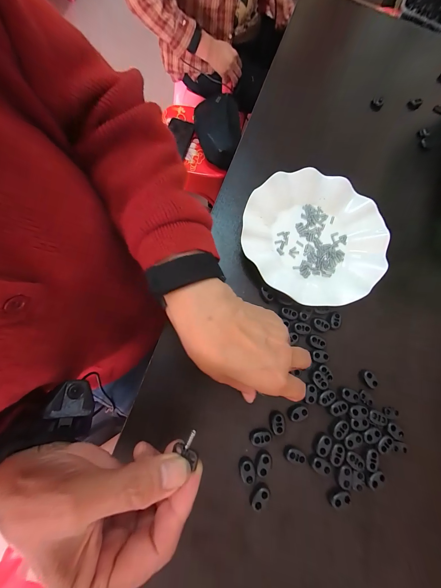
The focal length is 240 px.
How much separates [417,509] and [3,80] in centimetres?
48.0

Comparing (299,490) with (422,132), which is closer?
(299,490)

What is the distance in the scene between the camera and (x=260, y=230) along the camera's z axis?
0.301 meters

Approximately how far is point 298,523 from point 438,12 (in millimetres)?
1190

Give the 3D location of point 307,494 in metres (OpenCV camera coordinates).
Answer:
(0.088, 0.200, 0.242)

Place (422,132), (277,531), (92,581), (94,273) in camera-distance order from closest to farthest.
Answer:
1. (92,581)
2. (94,273)
3. (277,531)
4. (422,132)

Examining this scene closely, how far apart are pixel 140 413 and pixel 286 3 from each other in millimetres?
1261

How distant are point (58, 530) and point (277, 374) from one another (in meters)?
0.150

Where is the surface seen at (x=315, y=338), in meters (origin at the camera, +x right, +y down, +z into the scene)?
(0.111, 0.051, 0.275)

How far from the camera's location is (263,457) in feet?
0.792

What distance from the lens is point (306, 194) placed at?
32.4 cm

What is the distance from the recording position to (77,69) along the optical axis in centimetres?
16.9

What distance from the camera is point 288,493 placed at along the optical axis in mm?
240

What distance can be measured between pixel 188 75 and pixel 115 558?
1.173 m

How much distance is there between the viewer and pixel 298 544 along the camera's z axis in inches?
8.96

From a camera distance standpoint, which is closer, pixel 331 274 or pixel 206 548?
pixel 206 548

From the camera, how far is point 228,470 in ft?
0.790

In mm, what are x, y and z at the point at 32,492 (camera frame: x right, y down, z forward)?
(-102, 109, 139)

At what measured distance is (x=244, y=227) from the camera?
0.942 ft

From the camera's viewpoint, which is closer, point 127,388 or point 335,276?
point 335,276

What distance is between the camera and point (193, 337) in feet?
0.594

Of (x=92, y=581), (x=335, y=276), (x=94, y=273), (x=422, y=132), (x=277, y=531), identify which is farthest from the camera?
(x=422, y=132)

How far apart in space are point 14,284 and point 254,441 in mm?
240
